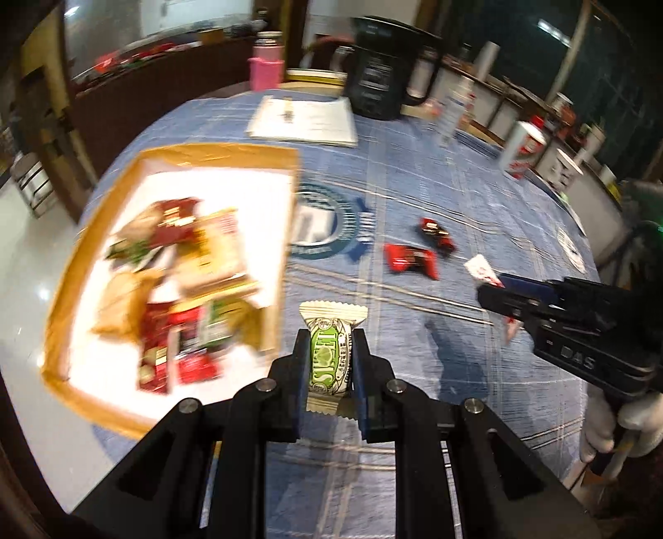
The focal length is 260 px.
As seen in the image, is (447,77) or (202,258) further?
(447,77)

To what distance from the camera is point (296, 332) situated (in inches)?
8.34

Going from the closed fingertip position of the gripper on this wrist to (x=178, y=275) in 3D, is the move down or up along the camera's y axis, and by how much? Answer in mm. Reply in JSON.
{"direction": "up", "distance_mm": 33}

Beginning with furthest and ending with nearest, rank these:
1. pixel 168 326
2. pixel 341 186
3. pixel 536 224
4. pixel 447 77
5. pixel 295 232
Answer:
pixel 447 77 → pixel 536 224 → pixel 341 186 → pixel 295 232 → pixel 168 326

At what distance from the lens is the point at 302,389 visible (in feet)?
0.267

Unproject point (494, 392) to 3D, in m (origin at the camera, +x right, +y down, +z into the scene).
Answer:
(0.174, 0.126, 0.205)

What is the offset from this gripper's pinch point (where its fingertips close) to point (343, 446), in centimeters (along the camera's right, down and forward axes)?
(1.2, 10.1, 3.6)

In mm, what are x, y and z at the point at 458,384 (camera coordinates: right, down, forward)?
(125, 107, 207)

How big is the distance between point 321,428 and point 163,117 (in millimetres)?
723

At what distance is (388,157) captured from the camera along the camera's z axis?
1.272 ft

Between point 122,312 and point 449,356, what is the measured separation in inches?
11.76

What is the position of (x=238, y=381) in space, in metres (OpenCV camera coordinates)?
(-0.071, 0.085, 0.179)

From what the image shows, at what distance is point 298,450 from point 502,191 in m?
0.561

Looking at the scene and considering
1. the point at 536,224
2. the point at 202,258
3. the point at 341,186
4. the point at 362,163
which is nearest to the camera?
the point at 202,258

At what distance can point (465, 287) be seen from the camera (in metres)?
0.270

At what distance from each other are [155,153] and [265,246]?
0.222m

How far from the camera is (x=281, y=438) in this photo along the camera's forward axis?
6.5cm

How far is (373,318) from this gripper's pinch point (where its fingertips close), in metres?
0.108

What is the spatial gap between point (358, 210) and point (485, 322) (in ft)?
0.669

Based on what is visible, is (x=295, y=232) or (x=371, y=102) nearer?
(x=295, y=232)

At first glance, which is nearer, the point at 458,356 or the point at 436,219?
the point at 458,356

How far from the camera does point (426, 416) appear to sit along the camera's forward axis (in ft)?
0.205

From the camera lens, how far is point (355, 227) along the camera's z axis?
0.288m

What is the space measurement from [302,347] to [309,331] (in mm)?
14

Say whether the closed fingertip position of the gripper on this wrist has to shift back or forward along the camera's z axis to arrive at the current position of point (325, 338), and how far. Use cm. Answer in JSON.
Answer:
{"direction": "back", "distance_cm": 2.0}

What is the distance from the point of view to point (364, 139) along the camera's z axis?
408 millimetres

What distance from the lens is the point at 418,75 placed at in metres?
0.425
